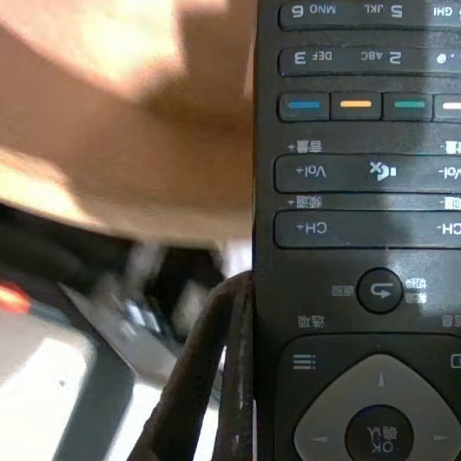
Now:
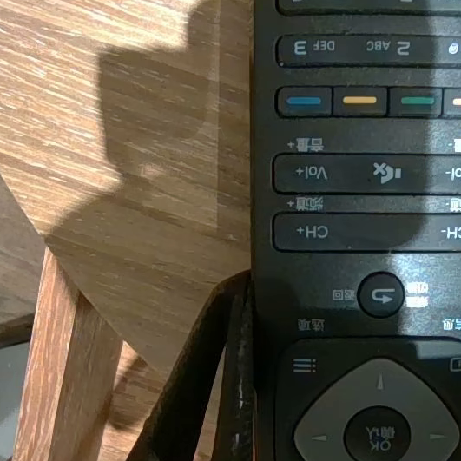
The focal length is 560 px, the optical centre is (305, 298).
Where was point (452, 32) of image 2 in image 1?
moved
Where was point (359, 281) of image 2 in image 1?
moved
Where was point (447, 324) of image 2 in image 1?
moved
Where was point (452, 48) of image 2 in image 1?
moved
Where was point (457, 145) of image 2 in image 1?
moved
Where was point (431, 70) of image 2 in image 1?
moved
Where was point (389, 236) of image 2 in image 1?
moved
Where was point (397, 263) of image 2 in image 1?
moved
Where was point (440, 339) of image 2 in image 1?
moved
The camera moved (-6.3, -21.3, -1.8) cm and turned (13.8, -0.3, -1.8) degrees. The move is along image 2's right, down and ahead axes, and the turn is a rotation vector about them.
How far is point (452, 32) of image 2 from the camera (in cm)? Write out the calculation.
Same point in image 1: it moved, so can't triangulate
Depth by eye ≈ 8.9 cm
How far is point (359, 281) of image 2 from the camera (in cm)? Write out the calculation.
Same point in image 1: it moved, so can't triangulate
Depth by eye ≈ 9.6 cm
